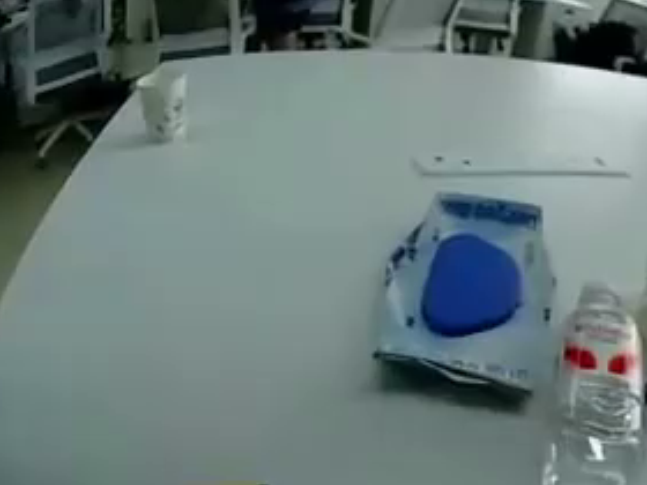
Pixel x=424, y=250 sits 40.1cm from the camera.
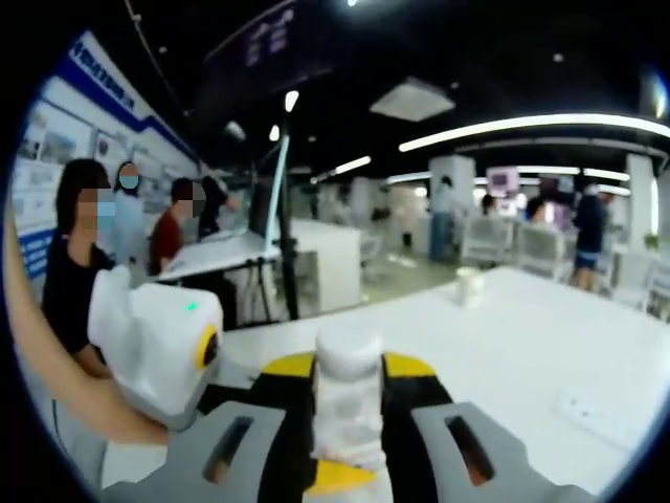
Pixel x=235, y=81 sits 42.9cm from the camera.
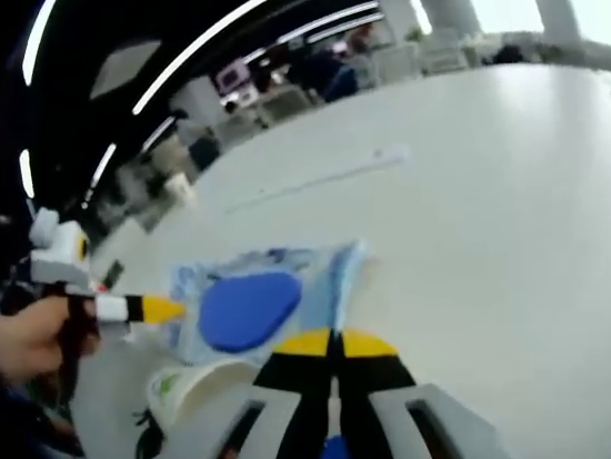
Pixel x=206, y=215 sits 46.3cm from the camera.
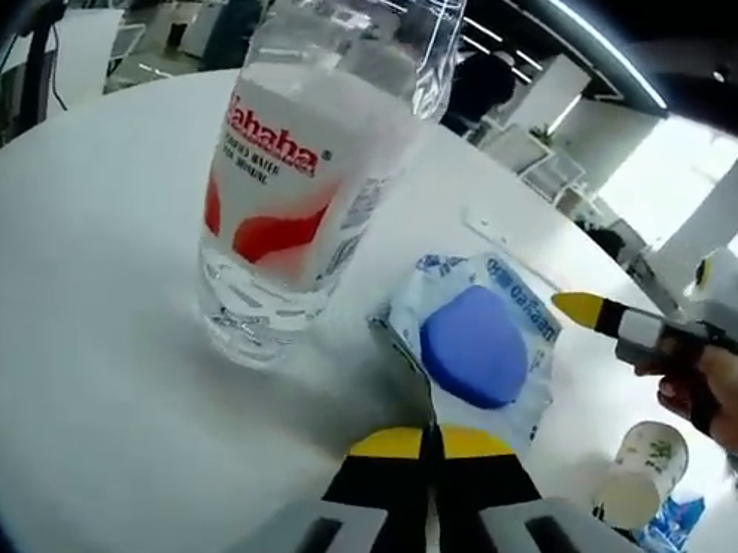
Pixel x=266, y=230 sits 7.9cm from the camera.
